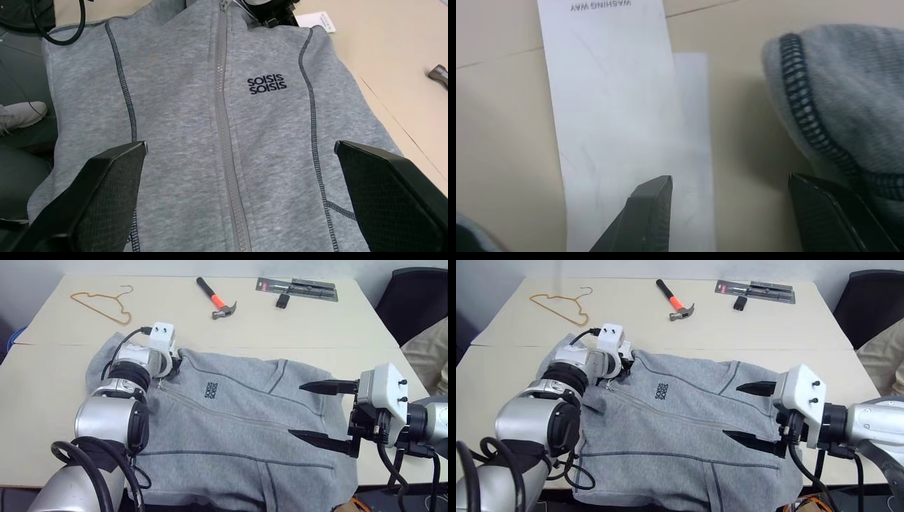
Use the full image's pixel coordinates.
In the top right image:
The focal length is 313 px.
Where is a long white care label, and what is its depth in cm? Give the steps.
Position in the image: (612, 107)
Opposite edges: (561, 169), (710, 155)
Size in pixels = √((710 − 561)² + (169 − 155)²) = 150 px
Actual size ≈ 5.0 cm
Depth = focal length × actual size ÷ size in pixels = 313 × 5.0 ÷ 150 = 10.4 cm
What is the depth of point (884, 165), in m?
0.070
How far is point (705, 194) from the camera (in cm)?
10.2
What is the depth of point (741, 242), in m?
0.096
